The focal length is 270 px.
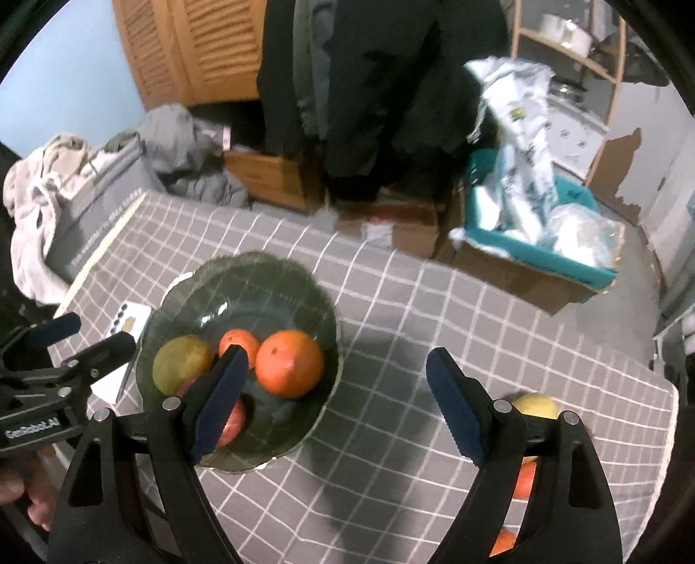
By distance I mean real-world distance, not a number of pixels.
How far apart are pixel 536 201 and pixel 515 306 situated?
261 millimetres

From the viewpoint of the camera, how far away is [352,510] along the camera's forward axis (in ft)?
0.569

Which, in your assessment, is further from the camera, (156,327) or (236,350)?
(156,327)

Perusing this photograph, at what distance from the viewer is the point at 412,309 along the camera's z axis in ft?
0.919

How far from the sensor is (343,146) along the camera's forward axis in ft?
1.511

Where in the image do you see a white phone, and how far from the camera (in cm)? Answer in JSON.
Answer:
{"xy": [128, 322], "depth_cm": 31.0}

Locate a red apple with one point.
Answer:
[234, 422]

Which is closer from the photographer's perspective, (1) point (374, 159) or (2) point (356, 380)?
(2) point (356, 380)

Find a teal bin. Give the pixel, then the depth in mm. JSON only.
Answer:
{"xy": [543, 256], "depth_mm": 357}

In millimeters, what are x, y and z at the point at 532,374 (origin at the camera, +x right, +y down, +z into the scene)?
(230, 110, 239)

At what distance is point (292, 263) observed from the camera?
0.936 feet

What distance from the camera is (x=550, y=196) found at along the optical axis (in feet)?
1.310

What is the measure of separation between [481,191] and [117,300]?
0.710 metres

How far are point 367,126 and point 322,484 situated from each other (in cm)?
52.9

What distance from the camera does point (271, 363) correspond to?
227mm

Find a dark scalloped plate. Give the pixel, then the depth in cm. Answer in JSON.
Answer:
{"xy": [260, 268], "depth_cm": 29.9}

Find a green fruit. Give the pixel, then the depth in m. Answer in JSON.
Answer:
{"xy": [183, 363], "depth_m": 0.233}

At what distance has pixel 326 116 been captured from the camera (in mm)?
446

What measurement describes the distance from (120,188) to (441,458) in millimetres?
704

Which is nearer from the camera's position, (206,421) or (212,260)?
(206,421)

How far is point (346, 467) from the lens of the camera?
0.196 m

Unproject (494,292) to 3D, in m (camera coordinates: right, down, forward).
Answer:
(0.190, 0.014, 0.281)

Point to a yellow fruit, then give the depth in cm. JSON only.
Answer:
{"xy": [536, 405], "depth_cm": 17.3}
